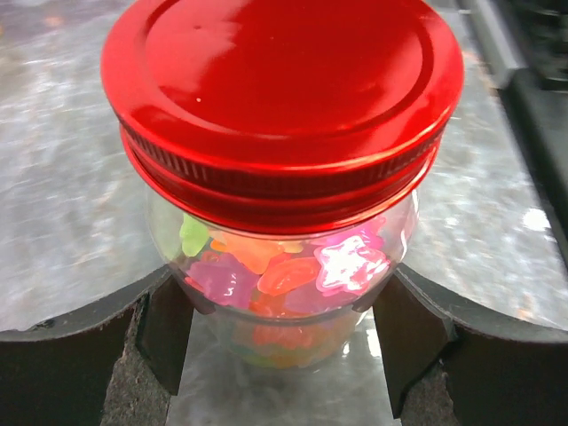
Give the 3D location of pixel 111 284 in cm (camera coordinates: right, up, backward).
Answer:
(-9.1, -3.6, -17.7)

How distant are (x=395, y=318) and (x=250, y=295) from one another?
0.195 ft

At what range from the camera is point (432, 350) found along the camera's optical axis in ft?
0.271

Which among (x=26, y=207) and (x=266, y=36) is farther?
(x=26, y=207)

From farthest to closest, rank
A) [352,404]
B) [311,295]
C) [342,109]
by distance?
[352,404] > [311,295] > [342,109]

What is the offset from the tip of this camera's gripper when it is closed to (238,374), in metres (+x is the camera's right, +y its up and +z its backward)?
(-0.021, -0.052, -0.004)

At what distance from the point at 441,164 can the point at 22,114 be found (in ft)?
0.955

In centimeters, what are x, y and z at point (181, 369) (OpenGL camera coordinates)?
(-3.7, -5.3, -11.8)

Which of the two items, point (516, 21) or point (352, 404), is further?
point (516, 21)

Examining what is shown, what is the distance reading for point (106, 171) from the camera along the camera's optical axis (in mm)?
217

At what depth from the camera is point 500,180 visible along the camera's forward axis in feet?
0.679

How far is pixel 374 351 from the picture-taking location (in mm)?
157

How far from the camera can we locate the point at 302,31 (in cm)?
6.3

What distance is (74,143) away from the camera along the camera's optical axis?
0.757ft

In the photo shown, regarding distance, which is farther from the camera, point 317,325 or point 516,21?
point 516,21

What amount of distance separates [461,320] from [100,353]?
7.6cm

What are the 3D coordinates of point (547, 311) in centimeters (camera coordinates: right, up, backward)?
(12.4, -4.6, -16.5)

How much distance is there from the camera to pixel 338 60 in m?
0.058

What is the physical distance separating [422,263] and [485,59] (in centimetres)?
19.7

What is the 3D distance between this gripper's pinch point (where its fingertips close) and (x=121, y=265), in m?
0.094

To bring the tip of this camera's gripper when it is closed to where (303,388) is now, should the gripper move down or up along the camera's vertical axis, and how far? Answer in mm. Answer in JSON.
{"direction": "down", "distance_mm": 57}

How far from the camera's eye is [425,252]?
18.3 centimetres

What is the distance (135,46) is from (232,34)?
1.7 centimetres

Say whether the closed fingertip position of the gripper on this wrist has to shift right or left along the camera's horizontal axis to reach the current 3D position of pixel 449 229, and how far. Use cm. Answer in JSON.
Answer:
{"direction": "right", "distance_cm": 8.9}

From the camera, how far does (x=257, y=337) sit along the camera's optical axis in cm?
9.8

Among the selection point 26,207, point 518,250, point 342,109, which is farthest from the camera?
point 26,207
